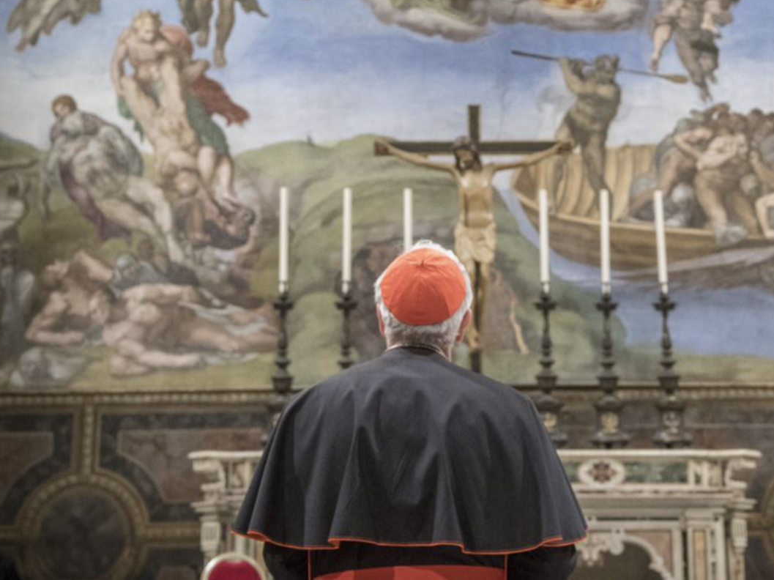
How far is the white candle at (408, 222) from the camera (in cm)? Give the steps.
Edges: (408, 187), (407, 249)
Real size ≈ 39.6 cm
Size in pixels = √((408 - 407)² + (249 - 187)²) = 62 px
Focal length ≈ 1170 px
Depth = focal length × real size / size in pixels = 1170 × 39.6 / 62 = 747.3 cm
